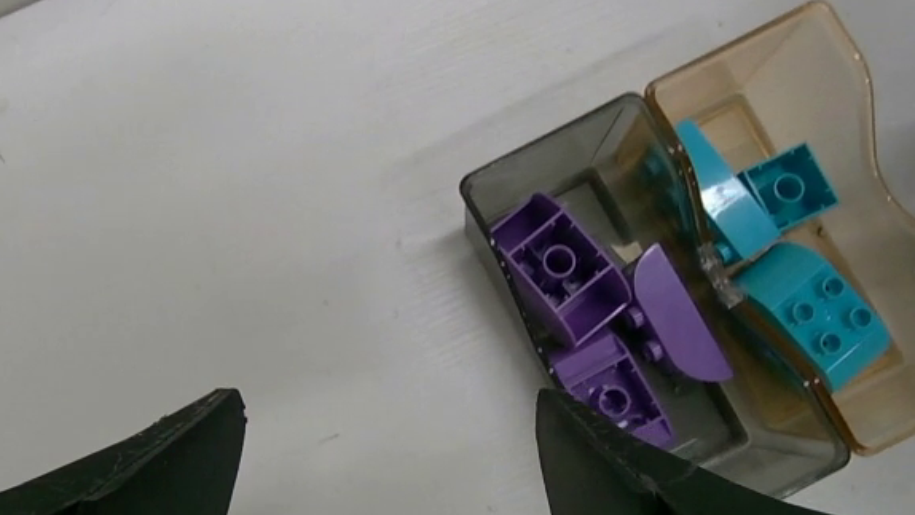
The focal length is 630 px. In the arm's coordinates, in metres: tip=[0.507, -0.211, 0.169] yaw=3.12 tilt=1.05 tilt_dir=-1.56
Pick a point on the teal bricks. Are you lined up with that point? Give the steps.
Teal bricks: at (781, 182)
Spot straight below the gripper: (414, 419)
Gap right in the image ≈ 0.166 m
Gap up in the image ≈ 0.103 m
Image right, in the arm's axes = (cos(yaw), sin(yaw)) = (cos(3.12), sin(3.12)) = (-1.000, 0.022)
Image up, in the arm's axes = (-sin(yaw), cos(yaw)) = (-0.022, -1.000)
Move = gap right × image right + gap up × image up = 0.166 × (-1.000, 0.022) + 0.103 × (-0.022, -1.000) = (-0.168, -0.099) m
New position = tip + move = (0.507, -0.211) + (-0.168, -0.099) = (0.339, -0.310) m
Length of the move = √((-0.168)² + (-0.099)²) = 0.195 m
Lined up (within 0.02 m)? 0.195 ≥ 0.02, so no
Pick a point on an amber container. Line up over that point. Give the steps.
Amber container: at (740, 47)
Spot straight below the gripper: (414, 419)
Gap right in the image ≈ 0.142 m
Gap up in the image ≈ 0.153 m
Image right, in the arm's axes = (cos(yaw), sin(yaw)) = (cos(3.12), sin(3.12)) = (-1.000, 0.022)
Image up, in the arm's axes = (-sin(yaw), cos(yaw)) = (-0.022, -1.000)
Move = gap right × image right + gap up × image up = 0.142 × (-1.000, 0.022) + 0.153 × (-0.022, -1.000) = (-0.145, -0.150) m
New position = tip + move = (0.507, -0.211) + (-0.145, -0.150) = (0.362, -0.361) m
Length of the move = √((-0.145)² + (-0.150)²) = 0.209 m
Lined up before the move (within 0.02 m)? 0.209 ≥ 0.02, so no
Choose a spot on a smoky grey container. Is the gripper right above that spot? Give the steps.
Smoky grey container: at (550, 144)
Spot straight below the gripper: (414, 419)
Gap right in the image ≈ 0.058 m
Gap up in the image ≈ 0.105 m
Image right, in the arm's axes = (cos(yaw), sin(yaw)) = (cos(3.12), sin(3.12)) = (-1.000, 0.022)
Image up, in the arm's axes = (-sin(yaw), cos(yaw)) = (-0.022, -1.000)
Move = gap right × image right + gap up × image up = 0.058 × (-1.000, 0.022) + 0.105 × (-0.022, -1.000) = (-0.060, -0.104) m
New position = tip + move = (0.507, -0.211) + (-0.060, -0.104) = (0.447, -0.315) m
Length of the move = √((-0.060)² + (-0.104)²) = 0.120 m
Lined up (within 0.02 m)? 0.120 ≥ 0.02, so no
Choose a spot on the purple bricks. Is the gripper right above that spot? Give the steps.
Purple bricks: at (571, 271)
Spot straight below the gripper: (414, 419)
Gap right in the image ≈ 0.068 m
Gap up in the image ≈ 0.059 m
Image right, in the arm's axes = (cos(yaw), sin(yaw)) = (cos(3.12), sin(3.12)) = (-1.000, 0.022)
Image up, in the arm's axes = (-sin(yaw), cos(yaw)) = (-0.022, -1.000)
Move = gap right × image right + gap up × image up = 0.068 × (-1.000, 0.022) + 0.059 × (-0.022, -1.000) = (-0.069, -0.058) m
New position = tip + move = (0.507, -0.211) + (-0.069, -0.058) = (0.438, -0.269) m
Length of the move = √((-0.069)² + (-0.058)²) = 0.090 m
Lined up (within 0.02 m)? 0.090 ≥ 0.02, so no
